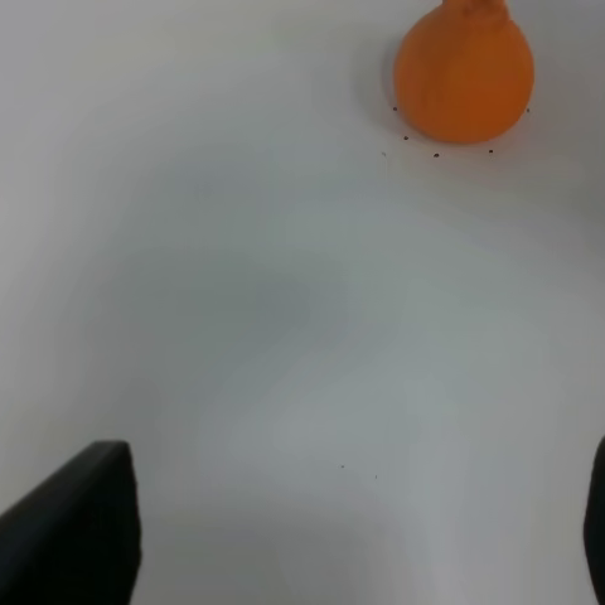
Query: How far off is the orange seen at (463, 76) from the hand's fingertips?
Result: 347 millimetres
